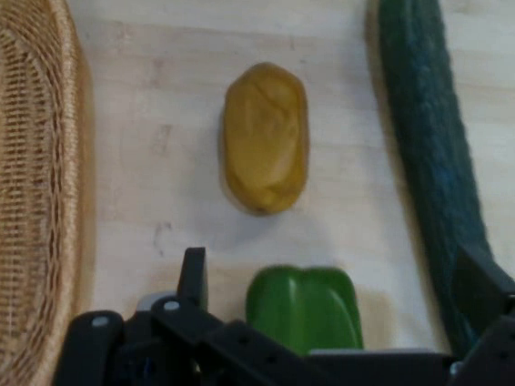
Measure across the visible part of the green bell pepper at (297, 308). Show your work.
Actual size ≈ 5.8 cm
Endpoints: (246, 315), (356, 302)
Apparent size = √((356 − 246)² + (315 − 302)²) = 111 px
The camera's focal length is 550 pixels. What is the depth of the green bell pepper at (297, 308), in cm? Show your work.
Distance = focal length × actual size / apparent size = 550 × 5.8 / 111 = 28.7 cm
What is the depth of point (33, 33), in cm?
38.2
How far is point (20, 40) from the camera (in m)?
0.390
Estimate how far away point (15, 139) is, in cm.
37.7
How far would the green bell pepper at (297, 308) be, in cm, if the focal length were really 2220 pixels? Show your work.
Distance = focal length × actual size / apparent size = 2220 × 5.8 / 111 = 116.0 cm
